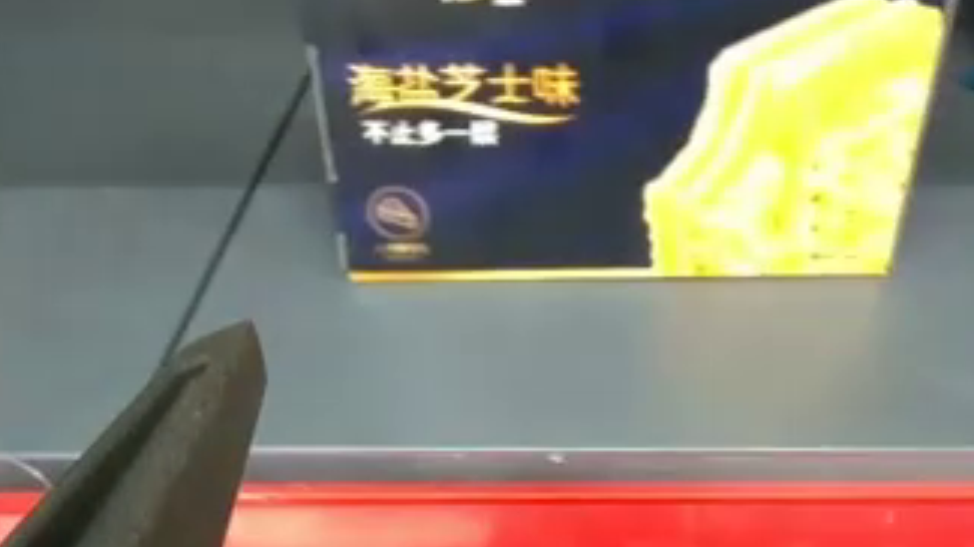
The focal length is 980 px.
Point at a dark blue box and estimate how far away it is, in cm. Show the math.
Position in the image: (626, 73)
Edge pixels: (312, 71), (937, 65)
Size in pixels = √((937 − 312)² + (71 − 65)²) = 625 px
Physical size ≈ 15.7 cm
Depth = focal length × physical size / size in pixels = 980 × 15.7 / 625 = 24.6 cm
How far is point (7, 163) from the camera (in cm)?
34.6
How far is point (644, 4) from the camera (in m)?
0.235
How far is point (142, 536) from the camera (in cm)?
8.8
